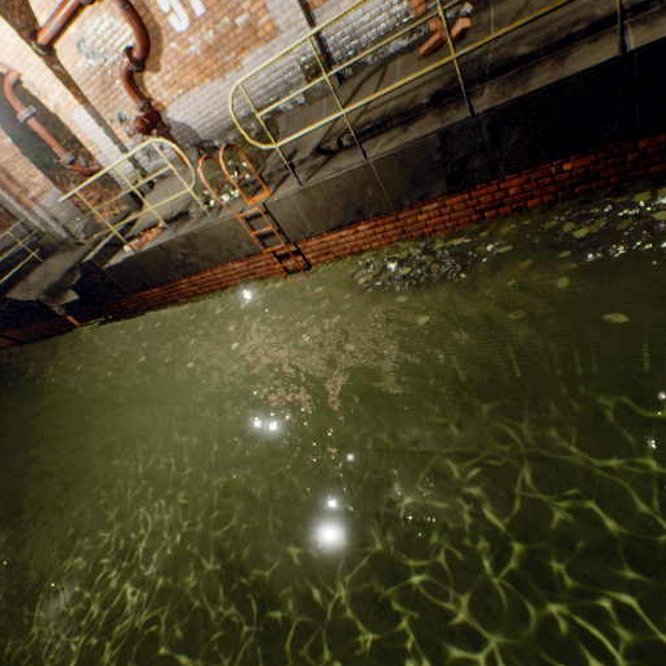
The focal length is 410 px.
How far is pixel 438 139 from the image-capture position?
177 inches

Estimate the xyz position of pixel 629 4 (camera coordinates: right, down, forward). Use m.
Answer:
(2.71, -2.98, 3.94)

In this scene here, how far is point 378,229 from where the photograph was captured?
5668mm

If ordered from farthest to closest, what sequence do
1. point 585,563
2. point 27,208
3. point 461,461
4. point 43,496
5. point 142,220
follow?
1. point 43,496
2. point 27,208
3. point 142,220
4. point 461,461
5. point 585,563

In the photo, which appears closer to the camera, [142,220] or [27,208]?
[142,220]

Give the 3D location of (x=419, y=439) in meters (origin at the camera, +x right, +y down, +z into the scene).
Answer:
(1.64, 2.04, 7.62)

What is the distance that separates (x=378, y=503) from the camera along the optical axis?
7.44 m

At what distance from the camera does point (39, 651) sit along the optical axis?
9359 mm

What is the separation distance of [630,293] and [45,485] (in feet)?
60.2

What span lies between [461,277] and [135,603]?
32.4 feet

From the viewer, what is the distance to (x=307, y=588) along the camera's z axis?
286 inches

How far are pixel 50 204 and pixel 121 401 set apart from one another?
6348 mm

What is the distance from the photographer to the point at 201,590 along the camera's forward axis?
27.3ft

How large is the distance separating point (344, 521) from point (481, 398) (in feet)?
11.4

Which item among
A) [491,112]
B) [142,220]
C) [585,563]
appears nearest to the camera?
[491,112]

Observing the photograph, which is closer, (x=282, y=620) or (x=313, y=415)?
(x=282, y=620)

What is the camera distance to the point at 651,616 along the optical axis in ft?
15.4

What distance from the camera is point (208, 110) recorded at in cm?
782

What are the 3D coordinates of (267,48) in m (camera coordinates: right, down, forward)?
(-1.00, -4.33, 6.71)

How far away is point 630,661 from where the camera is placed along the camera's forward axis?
4574mm

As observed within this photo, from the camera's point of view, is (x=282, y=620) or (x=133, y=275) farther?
(x=133, y=275)

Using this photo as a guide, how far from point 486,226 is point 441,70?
206 centimetres

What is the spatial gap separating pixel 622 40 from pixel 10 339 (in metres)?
16.6
